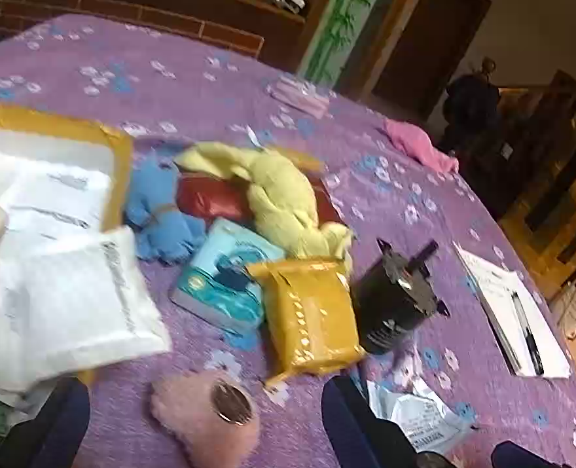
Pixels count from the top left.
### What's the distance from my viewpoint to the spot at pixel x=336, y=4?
Depth: 1278 mm.

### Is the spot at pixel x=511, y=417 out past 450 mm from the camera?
no

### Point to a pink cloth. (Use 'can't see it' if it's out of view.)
x=417, y=141

